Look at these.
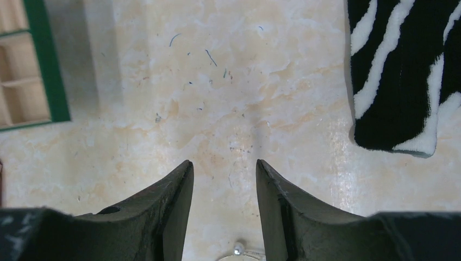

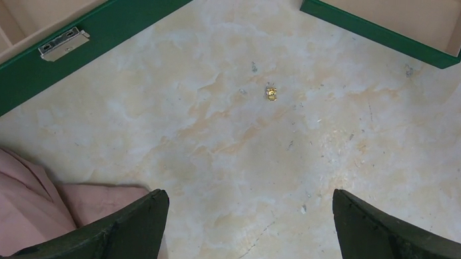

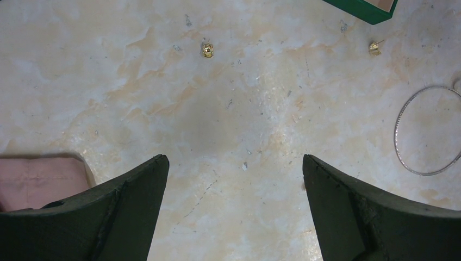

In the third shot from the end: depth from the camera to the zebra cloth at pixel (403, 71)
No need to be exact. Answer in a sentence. The depth is 21 cm.
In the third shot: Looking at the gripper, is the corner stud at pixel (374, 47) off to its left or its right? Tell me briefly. right
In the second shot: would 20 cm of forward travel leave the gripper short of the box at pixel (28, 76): No.
